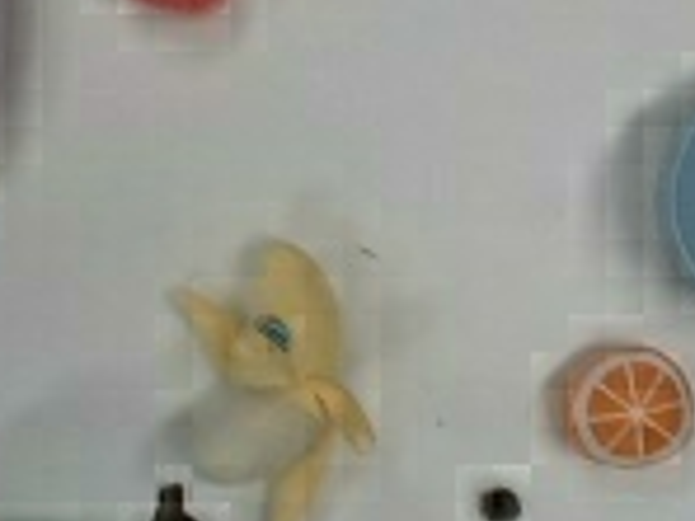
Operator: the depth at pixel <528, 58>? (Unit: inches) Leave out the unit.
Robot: 22.7
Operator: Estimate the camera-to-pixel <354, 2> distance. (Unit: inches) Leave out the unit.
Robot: 22.5
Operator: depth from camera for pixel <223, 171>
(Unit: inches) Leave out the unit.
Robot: 22.3
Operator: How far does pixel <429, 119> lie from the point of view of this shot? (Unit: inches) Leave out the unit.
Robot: 22.6
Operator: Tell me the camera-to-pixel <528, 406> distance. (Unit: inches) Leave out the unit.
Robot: 22.7
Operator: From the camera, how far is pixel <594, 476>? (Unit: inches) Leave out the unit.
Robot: 22.8
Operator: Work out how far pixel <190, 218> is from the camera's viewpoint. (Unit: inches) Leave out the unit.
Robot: 22.2
